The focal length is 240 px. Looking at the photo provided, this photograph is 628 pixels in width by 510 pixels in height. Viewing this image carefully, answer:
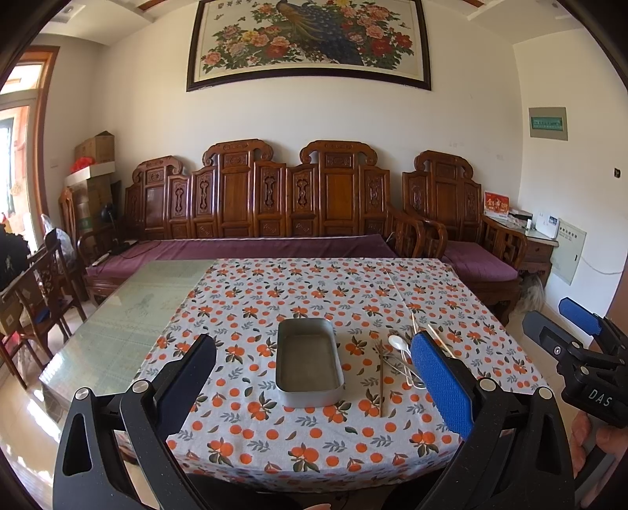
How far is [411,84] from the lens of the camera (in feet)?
4.137

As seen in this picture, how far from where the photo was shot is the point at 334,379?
452mm

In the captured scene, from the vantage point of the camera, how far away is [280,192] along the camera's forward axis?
1550 millimetres

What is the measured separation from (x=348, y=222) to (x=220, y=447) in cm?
147.4

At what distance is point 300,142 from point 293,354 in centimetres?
142.6

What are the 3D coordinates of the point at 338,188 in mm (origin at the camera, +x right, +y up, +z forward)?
(165, 519, 1543)

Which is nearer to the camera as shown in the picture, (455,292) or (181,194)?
(455,292)

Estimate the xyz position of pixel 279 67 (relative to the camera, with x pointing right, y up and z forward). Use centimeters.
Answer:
(-23.8, 138.2, 123.5)

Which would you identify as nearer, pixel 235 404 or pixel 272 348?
pixel 235 404

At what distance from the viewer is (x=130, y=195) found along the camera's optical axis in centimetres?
152.7

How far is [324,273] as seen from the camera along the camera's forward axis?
34.52 inches

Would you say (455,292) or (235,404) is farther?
(455,292)

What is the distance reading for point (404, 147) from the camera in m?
1.485

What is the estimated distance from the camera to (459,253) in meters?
1.292

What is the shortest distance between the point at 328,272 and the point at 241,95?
4.654 feet

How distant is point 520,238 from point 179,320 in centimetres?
179.4

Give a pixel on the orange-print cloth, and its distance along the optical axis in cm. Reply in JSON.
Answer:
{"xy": [314, 298], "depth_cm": 72.7}

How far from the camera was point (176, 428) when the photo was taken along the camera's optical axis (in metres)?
0.066

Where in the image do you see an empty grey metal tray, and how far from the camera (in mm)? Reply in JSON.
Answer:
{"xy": [308, 363], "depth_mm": 494}
